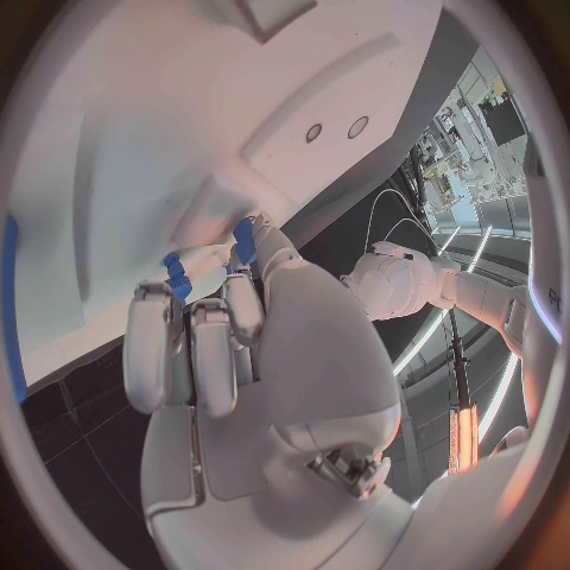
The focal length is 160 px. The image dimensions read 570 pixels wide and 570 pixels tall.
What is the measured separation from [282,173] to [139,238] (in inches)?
4.04

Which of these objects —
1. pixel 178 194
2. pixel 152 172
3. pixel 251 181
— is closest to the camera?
pixel 152 172

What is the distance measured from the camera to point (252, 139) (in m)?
0.073

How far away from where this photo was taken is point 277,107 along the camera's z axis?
0.062 meters

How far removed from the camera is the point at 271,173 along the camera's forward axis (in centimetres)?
10.1

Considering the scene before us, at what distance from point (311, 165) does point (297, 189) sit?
27 mm

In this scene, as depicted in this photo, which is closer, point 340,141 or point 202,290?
point 340,141

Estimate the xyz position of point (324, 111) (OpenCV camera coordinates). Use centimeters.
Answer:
(2.6, -8.1, 7.0)

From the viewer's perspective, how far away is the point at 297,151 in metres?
0.095

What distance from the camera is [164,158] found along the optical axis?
49 millimetres

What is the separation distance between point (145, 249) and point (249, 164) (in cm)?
8.1

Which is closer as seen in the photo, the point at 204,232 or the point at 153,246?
the point at 153,246

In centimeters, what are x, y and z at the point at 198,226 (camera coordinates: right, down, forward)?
(-5.7, -3.3, 10.1)

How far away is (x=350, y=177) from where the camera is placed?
23.4cm

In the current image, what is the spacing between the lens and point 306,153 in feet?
0.338

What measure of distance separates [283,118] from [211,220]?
7.3cm

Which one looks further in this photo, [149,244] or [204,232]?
[204,232]

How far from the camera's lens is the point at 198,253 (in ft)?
0.478

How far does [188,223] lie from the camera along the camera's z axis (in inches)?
3.65

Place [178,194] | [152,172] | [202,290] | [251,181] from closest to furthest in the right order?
[152,172] → [178,194] → [251,181] → [202,290]

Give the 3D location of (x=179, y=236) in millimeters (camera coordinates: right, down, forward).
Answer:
(-70, -27, 97)

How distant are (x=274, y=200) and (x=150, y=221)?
0.364 feet

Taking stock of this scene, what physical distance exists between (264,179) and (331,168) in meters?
0.087
